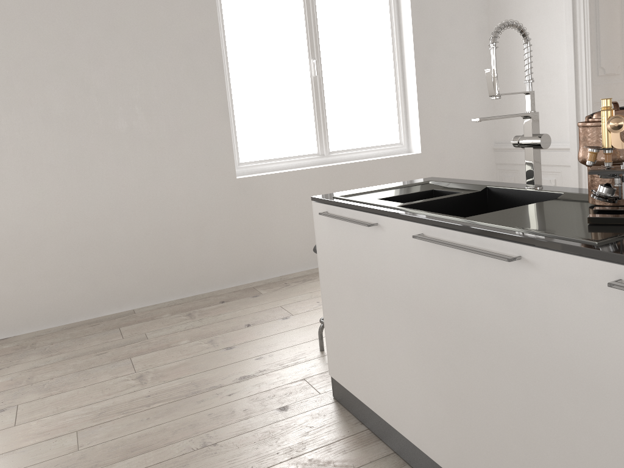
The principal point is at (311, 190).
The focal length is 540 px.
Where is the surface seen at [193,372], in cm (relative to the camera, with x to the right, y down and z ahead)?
(-60, 92, 272)

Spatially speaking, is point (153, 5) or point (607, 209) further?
point (153, 5)

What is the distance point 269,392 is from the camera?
2.44 meters

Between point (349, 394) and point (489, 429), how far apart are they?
84 centimetres

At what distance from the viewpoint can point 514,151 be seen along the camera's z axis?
16.4 feet

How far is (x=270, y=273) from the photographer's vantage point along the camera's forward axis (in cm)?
431

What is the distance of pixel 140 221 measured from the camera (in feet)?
12.6

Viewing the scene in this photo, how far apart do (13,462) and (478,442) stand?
1765 mm

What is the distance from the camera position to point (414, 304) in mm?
1670

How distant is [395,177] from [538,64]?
61.7 inches

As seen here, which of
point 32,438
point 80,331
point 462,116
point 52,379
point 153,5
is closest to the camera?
point 32,438

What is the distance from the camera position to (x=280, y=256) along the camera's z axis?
4.33 meters

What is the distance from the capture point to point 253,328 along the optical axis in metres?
3.25

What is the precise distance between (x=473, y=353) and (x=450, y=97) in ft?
12.6

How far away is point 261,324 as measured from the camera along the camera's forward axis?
3298 millimetres

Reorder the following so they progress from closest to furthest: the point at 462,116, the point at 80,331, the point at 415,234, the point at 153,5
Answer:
the point at 415,234 < the point at 80,331 < the point at 153,5 < the point at 462,116

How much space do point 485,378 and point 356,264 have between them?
67 centimetres

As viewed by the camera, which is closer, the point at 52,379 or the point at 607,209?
the point at 607,209

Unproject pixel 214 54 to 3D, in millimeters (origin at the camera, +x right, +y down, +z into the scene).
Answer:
(-720, -1010, 3992)

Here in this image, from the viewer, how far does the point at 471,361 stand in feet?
4.79

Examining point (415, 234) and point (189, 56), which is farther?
point (189, 56)

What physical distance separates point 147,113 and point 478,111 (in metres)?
3.05

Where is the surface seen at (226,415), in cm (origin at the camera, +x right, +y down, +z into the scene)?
(-36, 95, 228)
